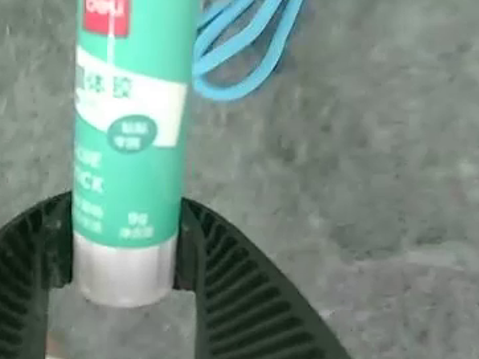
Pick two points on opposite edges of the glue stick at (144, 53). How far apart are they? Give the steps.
Real size ~ 2.1 cm
Edges: (75, 50), (190, 56)
Size in pixels = sqrt((190 - 75)**2 + (56 - 50)**2) = 115 px
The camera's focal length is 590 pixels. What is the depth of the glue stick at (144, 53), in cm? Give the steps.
Depth = focal length * real size / size in pixels = 590 * 2.1 / 115 = 10.8 cm
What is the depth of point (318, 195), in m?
0.260
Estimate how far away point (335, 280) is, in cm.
26.8
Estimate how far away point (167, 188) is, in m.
0.115
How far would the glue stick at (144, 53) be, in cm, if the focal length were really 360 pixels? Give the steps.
Depth = focal length * real size / size in pixels = 360 * 2.1 / 115 = 6.6 cm
